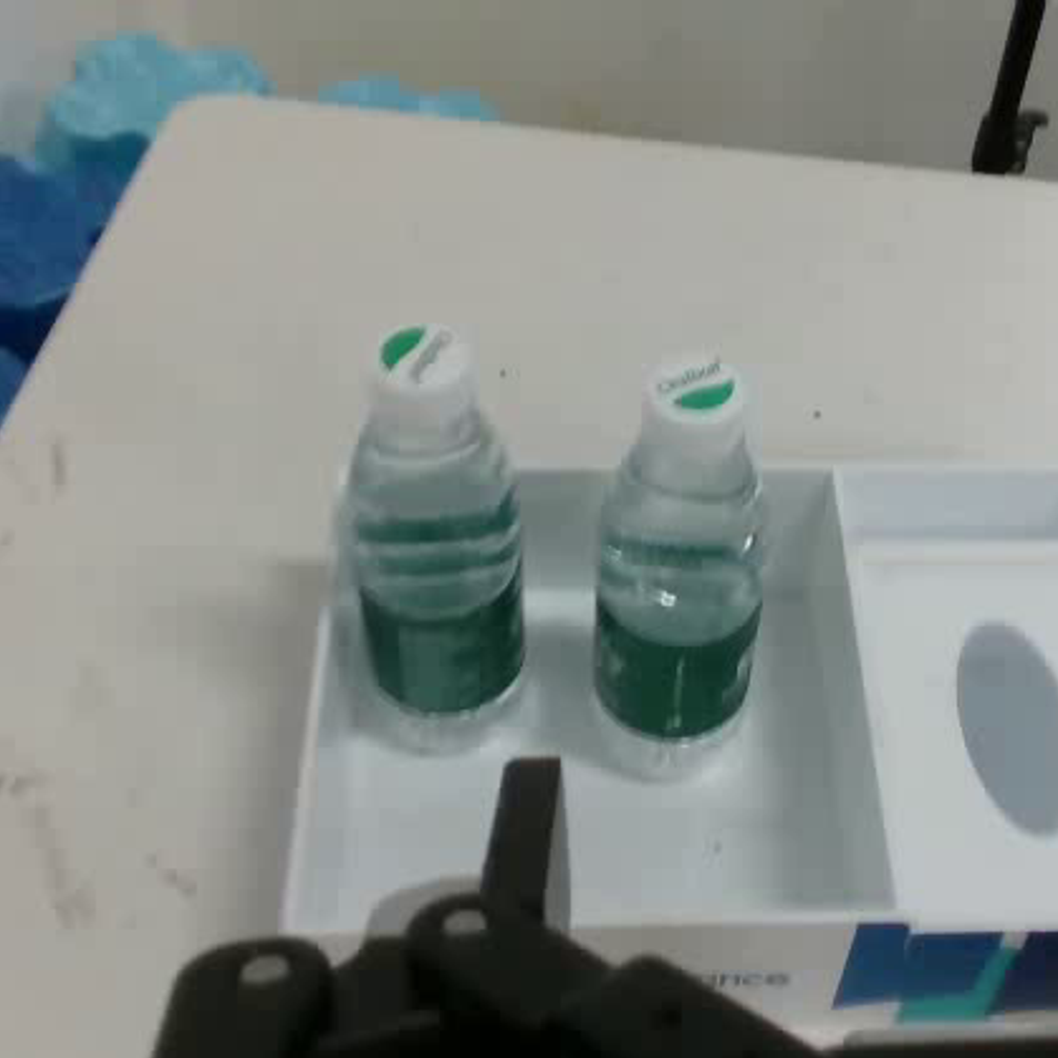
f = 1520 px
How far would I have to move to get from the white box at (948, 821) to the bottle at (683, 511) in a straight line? 13.5 cm
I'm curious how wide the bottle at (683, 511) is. 5.4 cm
